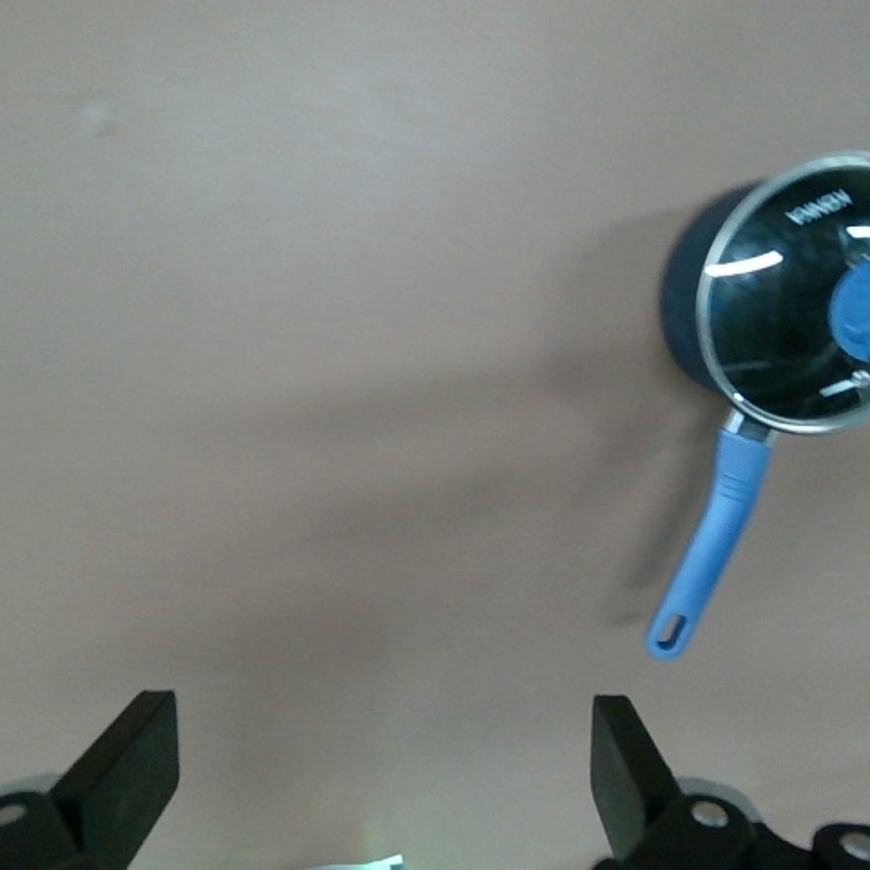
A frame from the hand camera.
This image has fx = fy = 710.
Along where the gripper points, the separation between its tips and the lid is 28 centimetres.
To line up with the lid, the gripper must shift right.
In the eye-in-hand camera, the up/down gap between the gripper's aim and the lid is 13 centimetres up.
